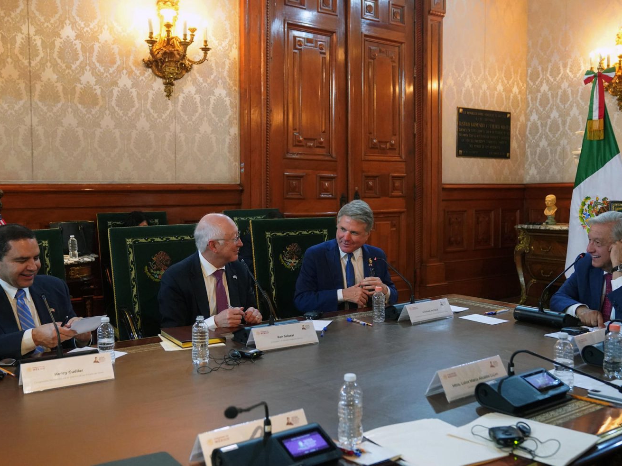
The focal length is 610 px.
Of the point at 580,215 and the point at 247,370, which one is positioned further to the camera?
the point at 580,215

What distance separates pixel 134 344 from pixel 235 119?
324 centimetres

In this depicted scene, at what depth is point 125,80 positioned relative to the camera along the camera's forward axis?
4571 millimetres

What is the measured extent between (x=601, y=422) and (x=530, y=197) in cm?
576

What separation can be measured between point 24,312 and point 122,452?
4.35ft

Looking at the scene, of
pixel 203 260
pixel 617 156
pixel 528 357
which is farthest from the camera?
pixel 617 156

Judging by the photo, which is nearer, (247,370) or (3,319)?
(247,370)

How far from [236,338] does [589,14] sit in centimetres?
561

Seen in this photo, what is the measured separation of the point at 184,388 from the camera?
1.68 metres

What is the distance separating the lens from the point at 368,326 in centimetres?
245

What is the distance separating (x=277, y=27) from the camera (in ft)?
17.1

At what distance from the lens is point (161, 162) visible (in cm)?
477

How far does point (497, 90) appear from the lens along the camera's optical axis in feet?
21.8

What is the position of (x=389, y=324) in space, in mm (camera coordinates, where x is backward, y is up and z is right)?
(-2505, -373, 322)

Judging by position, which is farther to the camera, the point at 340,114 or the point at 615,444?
the point at 340,114

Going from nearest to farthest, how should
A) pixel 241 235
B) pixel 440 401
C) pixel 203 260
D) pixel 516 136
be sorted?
pixel 440 401, pixel 203 260, pixel 241 235, pixel 516 136

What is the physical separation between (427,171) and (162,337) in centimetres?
436

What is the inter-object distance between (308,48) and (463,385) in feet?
14.2

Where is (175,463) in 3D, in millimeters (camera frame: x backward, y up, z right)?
(-1185, -447, -262)

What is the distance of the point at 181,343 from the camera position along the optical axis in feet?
6.91

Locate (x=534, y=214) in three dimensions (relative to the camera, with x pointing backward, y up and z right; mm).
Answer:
(-6827, 212, 2500)

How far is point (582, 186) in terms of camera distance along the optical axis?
5456 millimetres

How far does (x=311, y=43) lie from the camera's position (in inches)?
214
